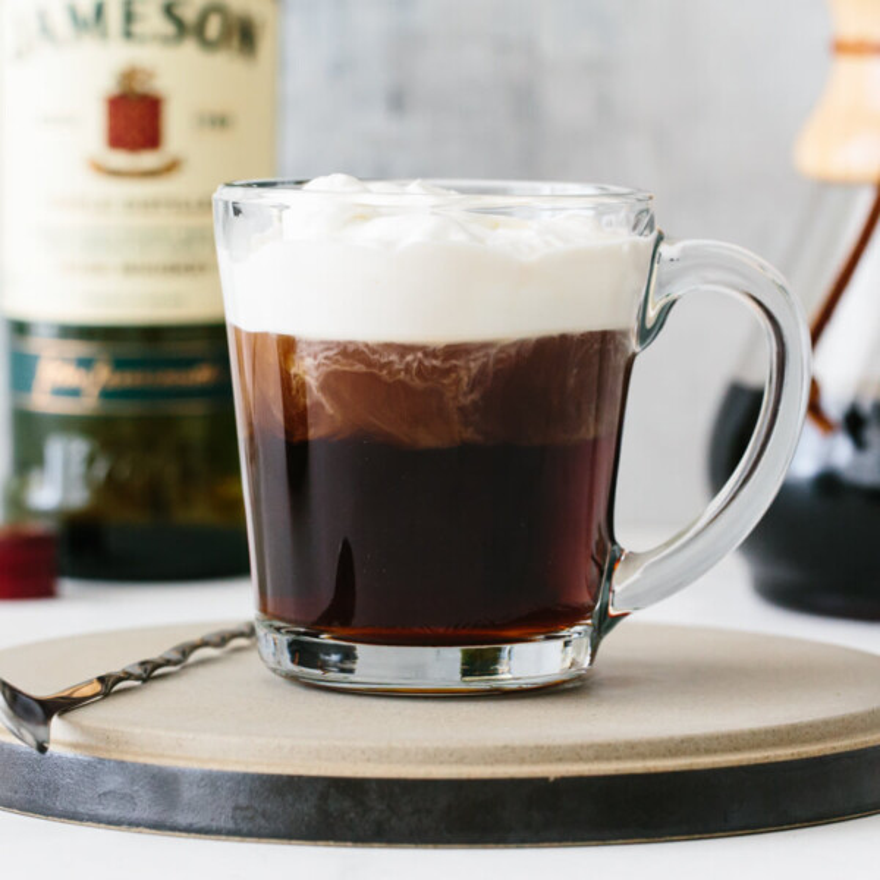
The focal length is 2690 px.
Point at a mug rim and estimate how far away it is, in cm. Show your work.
Location: (426, 200)
Endpoints: (219, 191), (650, 195)
Span in pixels = √((650 − 219)² + (195 − 191)²) = 431 px
Physical span ≈ 8.4 cm
Distance = focal length × physical span / span in pixels = 2690 × 8.4 / 431 = 52.4 cm
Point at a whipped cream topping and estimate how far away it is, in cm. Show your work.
Location: (427, 266)
Endpoints: (219, 257), (647, 275)
Span in pixels = √((647 − 219)² + (275 − 257)²) = 428 px
Physical span ≈ 8.1 cm
Distance = focal length × physical span / span in pixels = 2690 × 8.1 / 428 = 50.9 cm
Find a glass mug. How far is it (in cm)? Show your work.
Location: (465, 421)
Endpoints: (298, 676), (615, 188)
Span in pixels = √((615 − 298)² + (676 − 188)²) = 582 px
Physical span ≈ 11.2 cm
Distance = focal length × physical span / span in pixels = 2690 × 11.2 / 582 = 51.8 cm
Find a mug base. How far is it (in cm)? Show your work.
Location: (423, 663)
Endpoints: (261, 657), (590, 663)
Span in pixels = √((590 − 261)² + (663 − 657)²) = 329 px
Physical span ≈ 6.4 cm
Distance = focal length × physical span / span in pixels = 2690 × 6.4 / 329 = 52.3 cm
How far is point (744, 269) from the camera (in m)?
0.537
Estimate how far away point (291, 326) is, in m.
0.518
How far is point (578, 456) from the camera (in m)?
0.528
